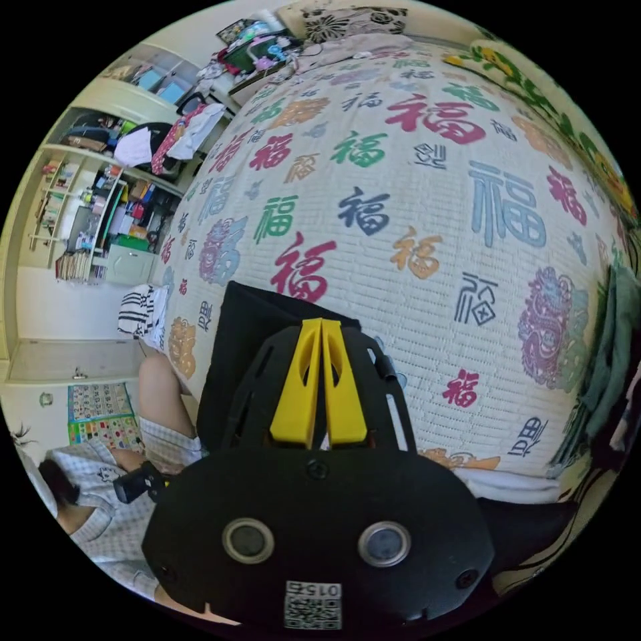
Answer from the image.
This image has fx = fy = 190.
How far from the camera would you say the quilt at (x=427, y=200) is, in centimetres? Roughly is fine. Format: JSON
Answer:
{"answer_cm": 21}
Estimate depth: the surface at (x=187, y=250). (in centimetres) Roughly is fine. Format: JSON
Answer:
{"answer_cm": 47}
